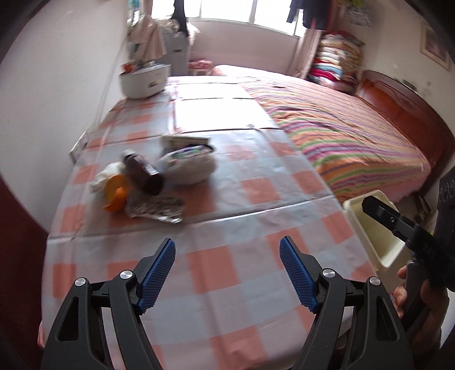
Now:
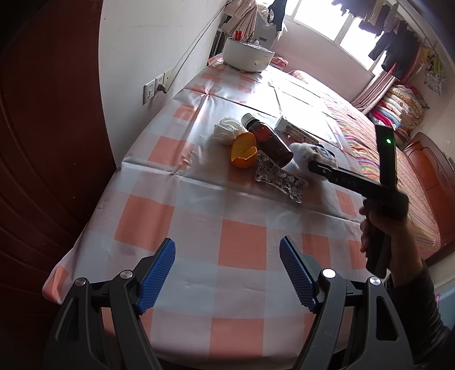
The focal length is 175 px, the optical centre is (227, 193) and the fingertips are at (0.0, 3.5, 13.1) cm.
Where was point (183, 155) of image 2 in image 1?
[79, 218]
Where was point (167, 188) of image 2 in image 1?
[70, 251]
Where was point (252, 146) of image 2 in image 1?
[117, 188]
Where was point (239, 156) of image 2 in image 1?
[106, 204]
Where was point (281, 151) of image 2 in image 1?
[144, 178]
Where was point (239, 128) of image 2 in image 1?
[106, 176]
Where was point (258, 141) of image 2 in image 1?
[131, 177]
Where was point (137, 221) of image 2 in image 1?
[60, 281]
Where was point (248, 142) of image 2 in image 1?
[117, 185]
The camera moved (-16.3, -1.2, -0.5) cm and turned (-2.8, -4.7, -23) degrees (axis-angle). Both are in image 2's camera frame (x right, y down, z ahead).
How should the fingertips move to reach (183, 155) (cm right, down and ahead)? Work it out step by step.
Same point in image 1: (79, 218)
Lens distortion: too large to triangulate
Depth ≈ 23.5 cm
Right of the camera ≈ -6.1 cm
Down from the camera ≈ -5.2 cm
Offset = (right, down, depth) - fingertips = (-6.1, -5.2, 23.5) - (0.0, 3.5, 13.1) = (-6.1, -8.7, 10.4) cm
Would closing now pinch that exact spot? no
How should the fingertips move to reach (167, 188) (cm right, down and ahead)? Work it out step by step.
Same point in image 1: (70, 251)
Lens distortion: too large to triangulate
Depth ≈ 20.0 cm
Right of the camera ≈ -7.1 cm
Down from the camera ≈ -0.6 cm
Offset = (right, down, depth) - fingertips = (-7.1, -0.6, 20.0) - (0.0, 3.5, 13.1) = (-7.1, -4.1, 6.9) cm
Would closing now pinch that exact spot? no
